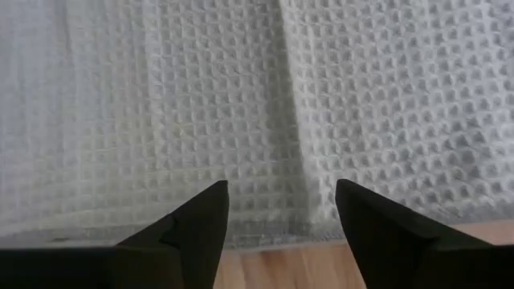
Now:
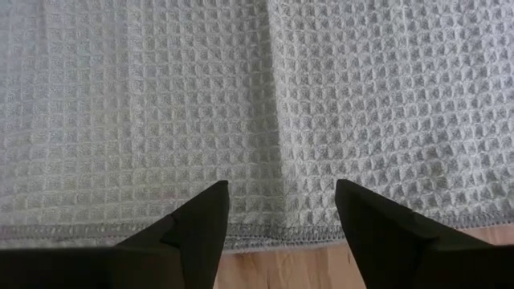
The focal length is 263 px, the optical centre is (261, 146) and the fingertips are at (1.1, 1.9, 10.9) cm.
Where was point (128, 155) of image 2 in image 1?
[153, 158]
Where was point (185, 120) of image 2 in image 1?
[205, 122]
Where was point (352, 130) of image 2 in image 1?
[374, 121]
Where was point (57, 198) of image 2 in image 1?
[90, 202]
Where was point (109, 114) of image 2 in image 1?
[133, 120]
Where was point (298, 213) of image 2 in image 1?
[322, 209]
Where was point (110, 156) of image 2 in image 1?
[136, 160]
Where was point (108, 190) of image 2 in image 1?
[136, 193]
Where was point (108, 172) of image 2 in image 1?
[134, 176]
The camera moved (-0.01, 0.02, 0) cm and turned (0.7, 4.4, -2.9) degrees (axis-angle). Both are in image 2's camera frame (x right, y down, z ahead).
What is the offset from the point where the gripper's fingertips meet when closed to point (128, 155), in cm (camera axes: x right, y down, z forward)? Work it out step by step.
Match in image 1: (153, 158)
Lens distortion: small
Corrected for the turn = (153, 158) rotated by (-0.7, -4.4, 2.9) degrees = (128, 156)
Shift in y = 156 - 155 = 1 px, too small to triangulate
Estimated depth ≈ 12.6 cm
Right of the camera = (x - centre x) * depth / focal length = (128 - 261) * 12.6 / 263 = -6.4 cm
Down from the camera = (y - centre y) * depth / focal length = (155 - 146) * 12.6 / 263 = 0.4 cm
From the fingertips = (right, down, depth) - fingertips = (-6.4, 0.4, 12.6) - (1.1, 1.9, 10.9) = (-7.5, -1.5, 1.7) cm
Between the fingers? no
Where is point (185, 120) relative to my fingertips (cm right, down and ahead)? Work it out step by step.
Match in image 1: (205, 122)
Lens distortion: small
Corrected for the turn = (205, 122) rotated by (-0.7, -4.4, 2.9) degrees = (185, 121)
Shift in y = 121 - 120 = 1 px, too small to triangulate
Estimated depth ≈ 12.9 cm
Right of the camera = (x - centre x) * depth / focal length = (185 - 261) * 12.9 / 263 = -3.7 cm
Down from the camera = (y - centre y) * depth / focal length = (120 - 146) * 12.9 / 263 = -1.3 cm
From the fingertips = (right, down, depth) - fingertips = (-3.7, -1.3, 12.9) - (1.1, 1.9, 10.9) = (-4.8, -3.2, 2.0) cm
Between the fingers? no
